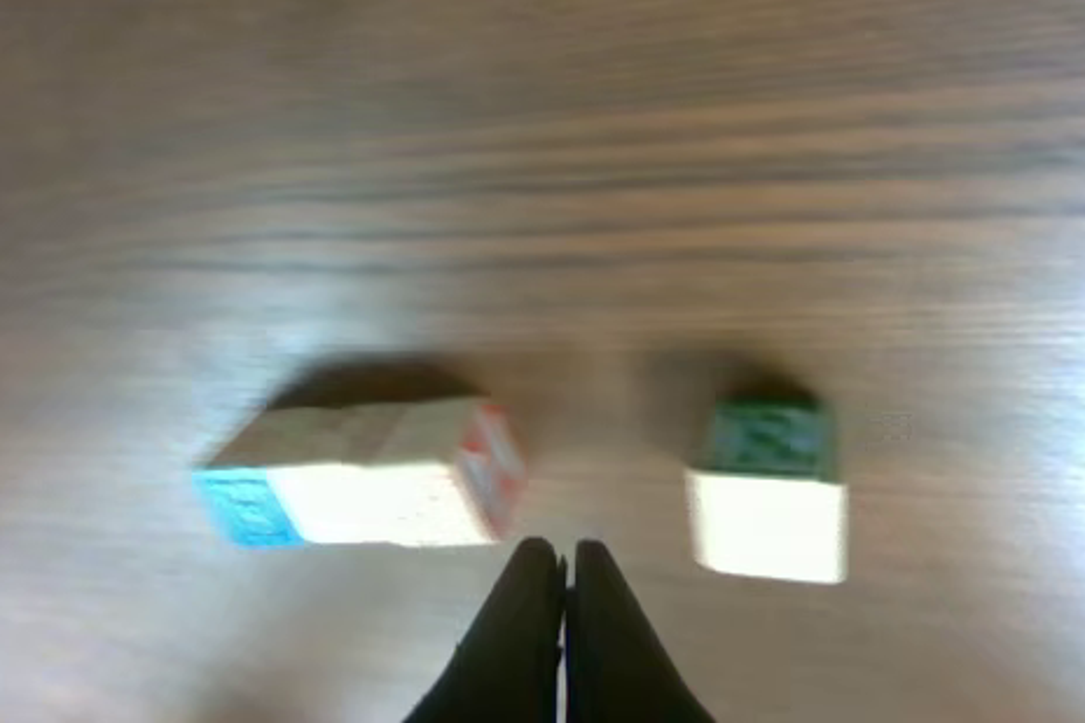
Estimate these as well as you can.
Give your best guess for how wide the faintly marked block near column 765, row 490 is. About 3.4 cm.
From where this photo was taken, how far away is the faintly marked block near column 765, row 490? About 17.1 cm.
